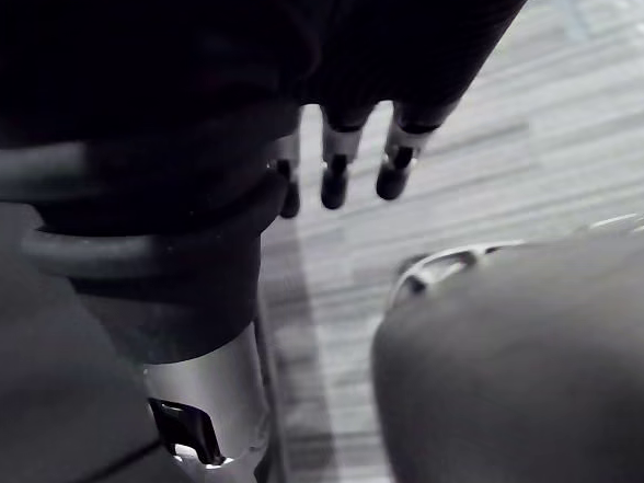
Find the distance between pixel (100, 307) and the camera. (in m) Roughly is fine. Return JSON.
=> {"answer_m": 0.06}
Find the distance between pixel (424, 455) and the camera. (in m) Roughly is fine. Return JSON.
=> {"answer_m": 0.12}
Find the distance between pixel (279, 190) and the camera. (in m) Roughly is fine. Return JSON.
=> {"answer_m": 0.07}
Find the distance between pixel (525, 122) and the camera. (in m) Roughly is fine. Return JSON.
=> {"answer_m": 0.57}
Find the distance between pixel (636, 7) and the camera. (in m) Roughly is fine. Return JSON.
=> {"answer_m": 0.55}
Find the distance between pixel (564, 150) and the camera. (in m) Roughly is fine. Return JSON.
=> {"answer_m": 0.54}
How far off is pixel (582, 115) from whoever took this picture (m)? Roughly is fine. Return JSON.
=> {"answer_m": 0.55}
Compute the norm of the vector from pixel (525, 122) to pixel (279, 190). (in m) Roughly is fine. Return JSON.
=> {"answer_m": 0.63}
